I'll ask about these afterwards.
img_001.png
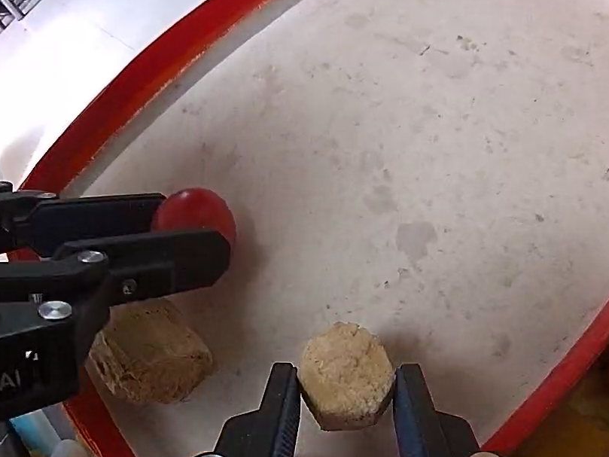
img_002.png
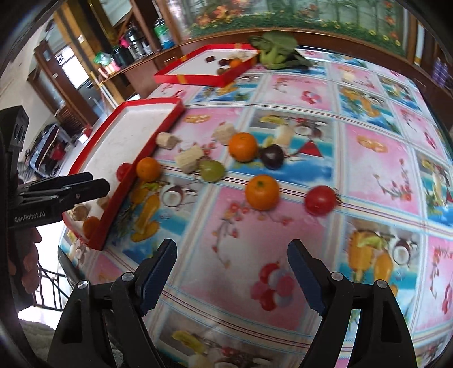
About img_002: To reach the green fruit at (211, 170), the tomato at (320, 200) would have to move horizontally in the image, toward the left.
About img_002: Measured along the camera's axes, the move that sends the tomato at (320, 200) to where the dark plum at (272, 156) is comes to 3.6cm to the left, 4.7cm up and 4.0cm forward.
